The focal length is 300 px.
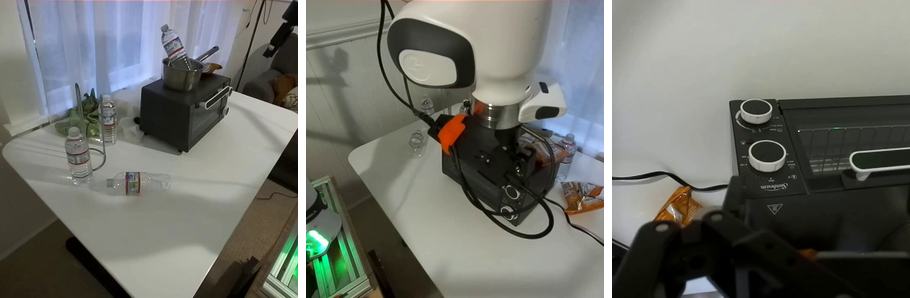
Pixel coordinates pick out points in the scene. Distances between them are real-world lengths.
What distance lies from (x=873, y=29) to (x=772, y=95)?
17.0 cm

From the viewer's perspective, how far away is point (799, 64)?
442 millimetres

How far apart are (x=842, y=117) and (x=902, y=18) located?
16.2cm

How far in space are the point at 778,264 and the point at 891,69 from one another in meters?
0.46

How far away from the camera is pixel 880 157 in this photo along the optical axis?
0.31 meters

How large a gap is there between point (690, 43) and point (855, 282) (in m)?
0.39

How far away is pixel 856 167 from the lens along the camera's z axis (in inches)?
11.93

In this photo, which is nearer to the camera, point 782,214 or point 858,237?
point 782,214

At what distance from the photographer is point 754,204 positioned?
12.31 inches

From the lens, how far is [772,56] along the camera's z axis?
43.0 centimetres

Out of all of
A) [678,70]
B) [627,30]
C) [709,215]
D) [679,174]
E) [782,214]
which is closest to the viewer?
[709,215]

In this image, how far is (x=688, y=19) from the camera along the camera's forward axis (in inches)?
15.30

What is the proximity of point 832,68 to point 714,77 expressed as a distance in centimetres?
17.6

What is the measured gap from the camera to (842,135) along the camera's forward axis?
42.7cm

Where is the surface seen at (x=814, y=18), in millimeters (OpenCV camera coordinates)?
(73, -176, 409)

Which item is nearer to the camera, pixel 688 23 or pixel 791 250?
pixel 791 250

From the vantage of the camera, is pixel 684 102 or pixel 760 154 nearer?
pixel 760 154

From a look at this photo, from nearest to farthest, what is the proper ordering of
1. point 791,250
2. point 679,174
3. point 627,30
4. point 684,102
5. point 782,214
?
point 791,250
point 782,214
point 627,30
point 684,102
point 679,174

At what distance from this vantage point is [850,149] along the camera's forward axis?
44.1 centimetres

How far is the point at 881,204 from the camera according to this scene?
1.159ft

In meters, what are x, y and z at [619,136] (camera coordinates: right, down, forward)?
(-0.213, -0.018, 0.467)

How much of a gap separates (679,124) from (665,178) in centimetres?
11.0

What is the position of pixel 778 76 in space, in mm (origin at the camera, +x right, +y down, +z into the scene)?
(26, -107, 448)
